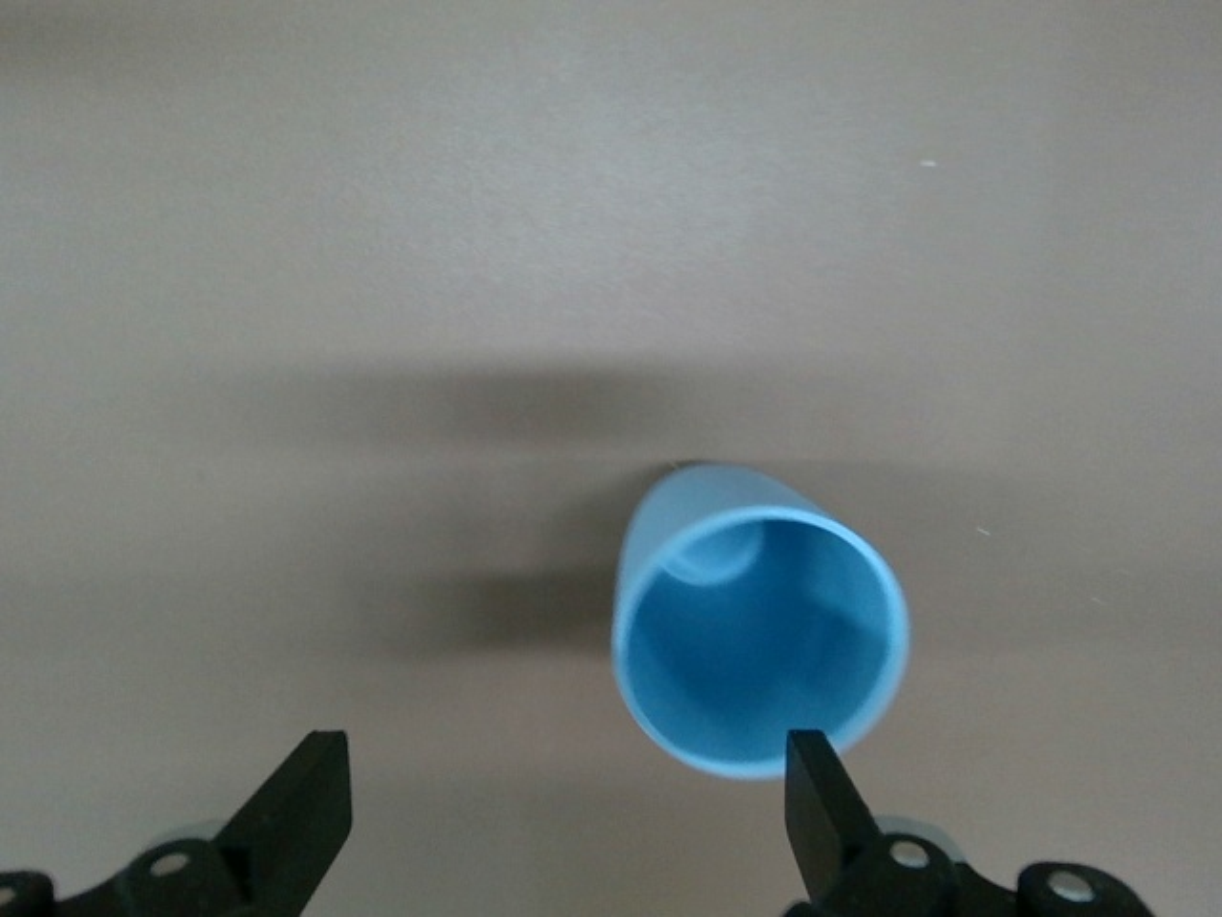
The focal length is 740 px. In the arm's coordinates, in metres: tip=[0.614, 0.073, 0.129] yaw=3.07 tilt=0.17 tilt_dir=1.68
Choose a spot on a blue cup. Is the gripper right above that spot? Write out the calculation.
Blue cup: pixel (760, 619)
Spot straight below the gripper: (579, 550)
Error right in the picture ≈ 0.061 m
Error up in the picture ≈ -0.014 m
Picture right, in the arm's axes = (cos(yaw), sin(yaw)) = (cos(3.07), sin(3.07)) = (-0.997, 0.072)
Picture up, in the arm's axes = (-sin(yaw), cos(yaw)) = (-0.072, -0.997)
Move = error right × picture right + error up × picture up = 0.061 × (-0.997, 0.072) + (-0.014) × (-0.072, -0.997) = (-0.060, 0.018) m
New position = tip + move = (0.614, 0.073) + (-0.060, 0.018) = (0.554, 0.091) m
Length of the move = √((-0.060)² + 0.018²) = 0.063 m
Lined up (within 0.02 m)? 0.063 ≥ 0.02, so no
